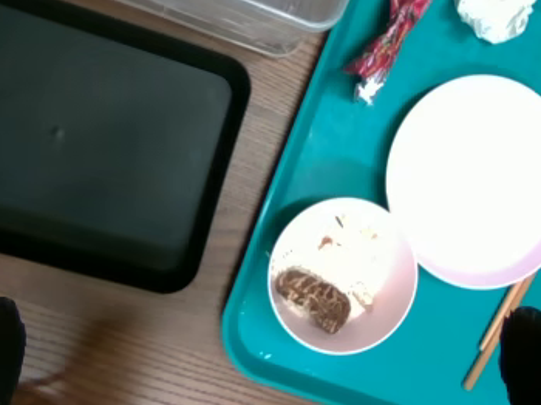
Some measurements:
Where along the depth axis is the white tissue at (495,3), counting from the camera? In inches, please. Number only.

16.9

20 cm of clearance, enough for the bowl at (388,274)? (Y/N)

Y.

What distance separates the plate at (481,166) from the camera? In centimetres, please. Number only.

45.4

